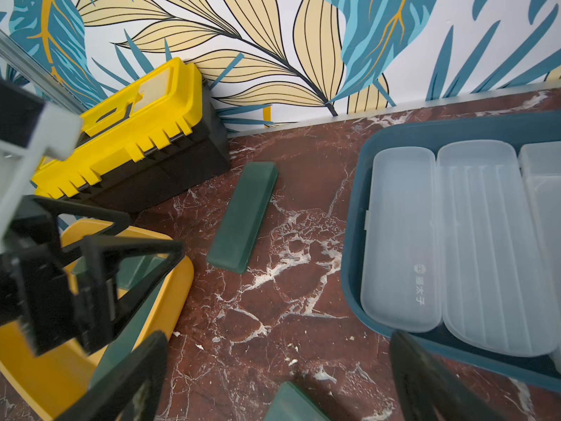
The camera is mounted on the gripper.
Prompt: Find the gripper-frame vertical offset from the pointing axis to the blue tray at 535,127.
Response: up: 0.044 m

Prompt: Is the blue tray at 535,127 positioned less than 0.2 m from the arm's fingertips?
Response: no

